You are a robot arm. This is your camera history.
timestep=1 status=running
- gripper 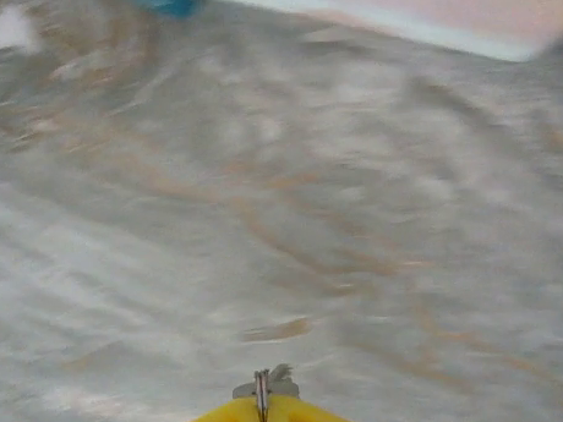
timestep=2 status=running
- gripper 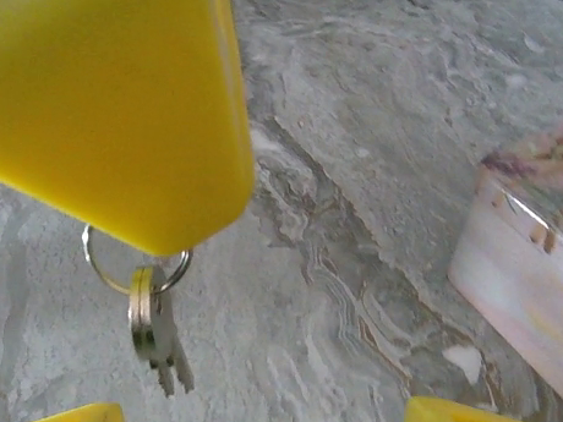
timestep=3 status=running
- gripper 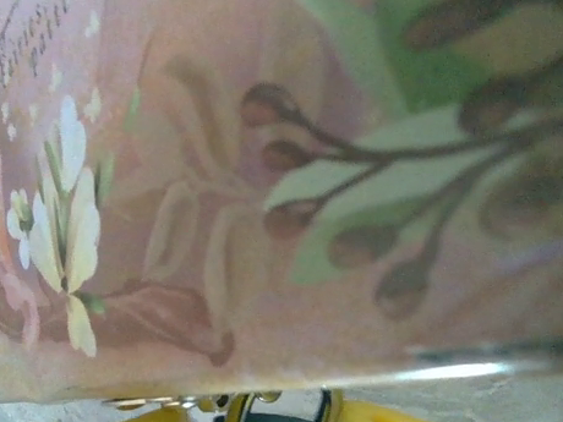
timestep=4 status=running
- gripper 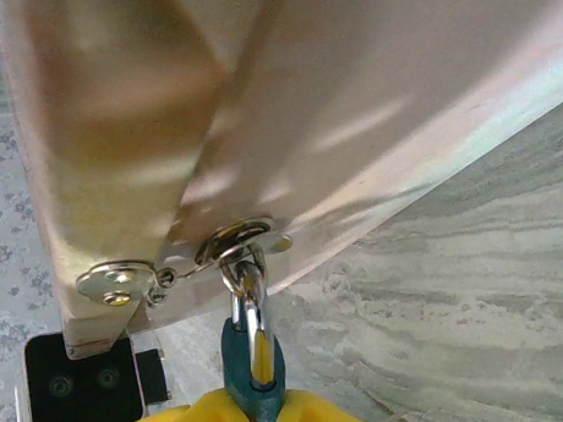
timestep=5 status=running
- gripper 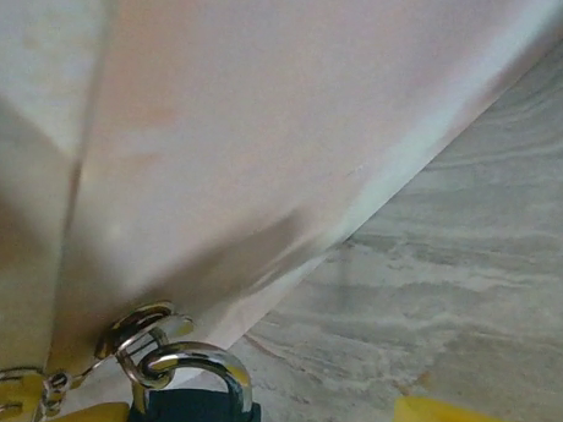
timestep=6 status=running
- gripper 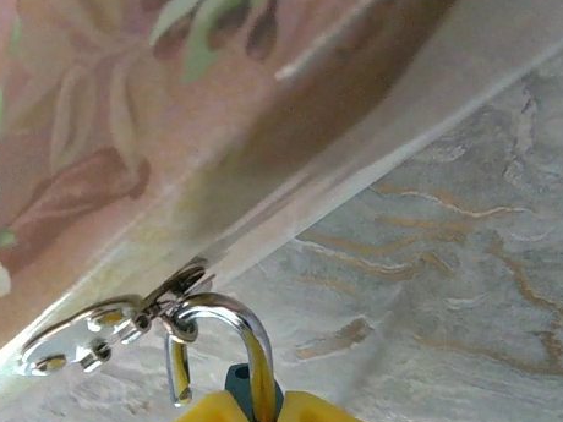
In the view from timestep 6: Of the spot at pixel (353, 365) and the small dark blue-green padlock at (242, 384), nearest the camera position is the small dark blue-green padlock at (242, 384).
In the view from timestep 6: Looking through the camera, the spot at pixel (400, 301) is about 12 cm away.
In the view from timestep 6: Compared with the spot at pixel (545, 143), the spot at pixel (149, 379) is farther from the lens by 5 cm.
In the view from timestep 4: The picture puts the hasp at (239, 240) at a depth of 8 cm.
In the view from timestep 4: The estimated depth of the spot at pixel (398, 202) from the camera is 12 cm.
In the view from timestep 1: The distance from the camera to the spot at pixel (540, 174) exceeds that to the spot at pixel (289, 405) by 8 cm.
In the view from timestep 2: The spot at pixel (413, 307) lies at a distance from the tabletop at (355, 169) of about 12 cm.
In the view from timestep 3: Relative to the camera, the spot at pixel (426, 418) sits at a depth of 12 cm.
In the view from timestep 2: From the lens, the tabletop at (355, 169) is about 36 cm away.
